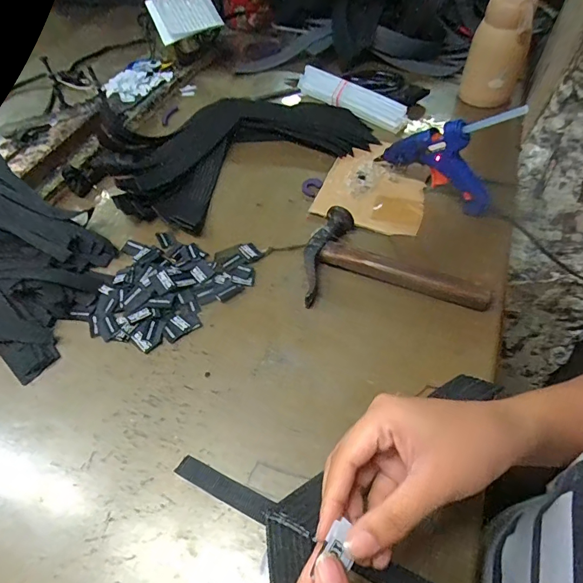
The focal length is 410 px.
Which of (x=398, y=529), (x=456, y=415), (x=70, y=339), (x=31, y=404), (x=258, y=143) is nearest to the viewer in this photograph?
(x=398, y=529)

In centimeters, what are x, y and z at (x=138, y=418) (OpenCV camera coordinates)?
(-13.1, 10.9, 34.8)

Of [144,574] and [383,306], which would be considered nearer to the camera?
[144,574]

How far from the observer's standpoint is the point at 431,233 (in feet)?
1.538

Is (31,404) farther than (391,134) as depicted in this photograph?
No

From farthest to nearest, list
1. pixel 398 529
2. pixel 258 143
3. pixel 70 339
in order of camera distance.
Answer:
pixel 258 143
pixel 70 339
pixel 398 529

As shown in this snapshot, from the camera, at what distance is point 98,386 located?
1.206 ft

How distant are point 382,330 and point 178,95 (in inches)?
21.32

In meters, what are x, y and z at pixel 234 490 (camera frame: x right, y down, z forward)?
(-0.043, 0.151, 0.311)

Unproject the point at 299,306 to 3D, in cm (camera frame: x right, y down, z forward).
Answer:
(0.9, 1.6, 41.8)

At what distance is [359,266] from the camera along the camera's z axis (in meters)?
0.425

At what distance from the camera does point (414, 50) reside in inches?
27.40

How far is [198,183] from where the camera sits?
52.9 cm

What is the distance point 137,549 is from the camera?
29.1cm

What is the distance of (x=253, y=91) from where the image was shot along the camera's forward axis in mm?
709

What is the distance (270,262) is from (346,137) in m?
0.240

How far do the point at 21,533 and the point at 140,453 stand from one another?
95 mm

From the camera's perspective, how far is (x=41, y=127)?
22.23 inches

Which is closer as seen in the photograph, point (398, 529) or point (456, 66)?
point (398, 529)

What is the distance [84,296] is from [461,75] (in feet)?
2.240

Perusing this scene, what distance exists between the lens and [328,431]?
0.334 m

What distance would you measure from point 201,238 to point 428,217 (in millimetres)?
269

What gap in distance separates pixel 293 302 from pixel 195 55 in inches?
21.05
